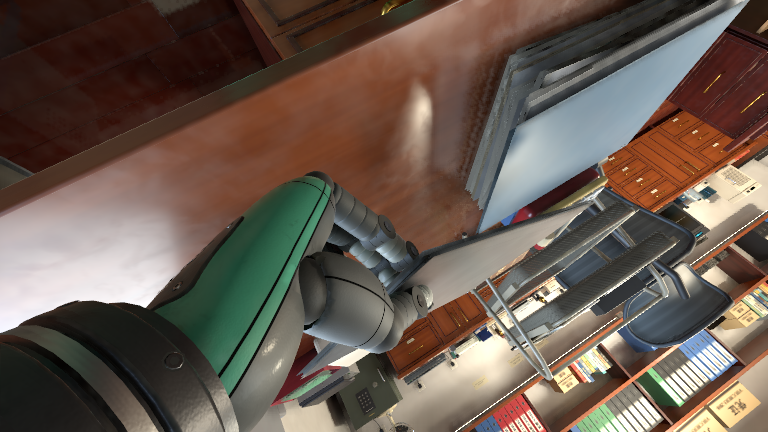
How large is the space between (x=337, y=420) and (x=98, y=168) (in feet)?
10.70

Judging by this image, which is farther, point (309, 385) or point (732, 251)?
point (732, 251)

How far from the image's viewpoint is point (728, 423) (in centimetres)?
246.0

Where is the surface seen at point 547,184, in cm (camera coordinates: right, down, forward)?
(23.4, -4.5, 43.4)

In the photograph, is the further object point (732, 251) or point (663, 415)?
point (732, 251)

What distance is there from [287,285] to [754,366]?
465.1cm

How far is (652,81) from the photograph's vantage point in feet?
1.11

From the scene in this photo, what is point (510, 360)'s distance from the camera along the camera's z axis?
3.10 metres

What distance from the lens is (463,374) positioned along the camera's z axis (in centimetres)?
309.8

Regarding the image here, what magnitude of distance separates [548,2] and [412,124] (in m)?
0.15

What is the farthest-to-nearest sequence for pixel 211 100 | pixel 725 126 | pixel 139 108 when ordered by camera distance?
pixel 725 126, pixel 139 108, pixel 211 100

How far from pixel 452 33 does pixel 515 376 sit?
11.592ft

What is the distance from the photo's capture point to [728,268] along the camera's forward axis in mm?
3185

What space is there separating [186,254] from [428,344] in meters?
2.78

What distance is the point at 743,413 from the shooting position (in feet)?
8.12

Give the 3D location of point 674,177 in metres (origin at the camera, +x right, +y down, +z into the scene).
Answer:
(3.074, -0.407, 3.207)

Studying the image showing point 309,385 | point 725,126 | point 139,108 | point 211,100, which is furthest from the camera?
point 725,126

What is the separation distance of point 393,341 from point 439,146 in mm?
259

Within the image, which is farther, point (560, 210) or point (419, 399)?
point (419, 399)

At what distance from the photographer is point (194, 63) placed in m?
0.81

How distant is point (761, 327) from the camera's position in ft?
9.74

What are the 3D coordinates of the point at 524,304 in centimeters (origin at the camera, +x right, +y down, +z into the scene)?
(139.2, 87.7, 300.2)

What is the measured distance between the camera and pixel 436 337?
2756mm
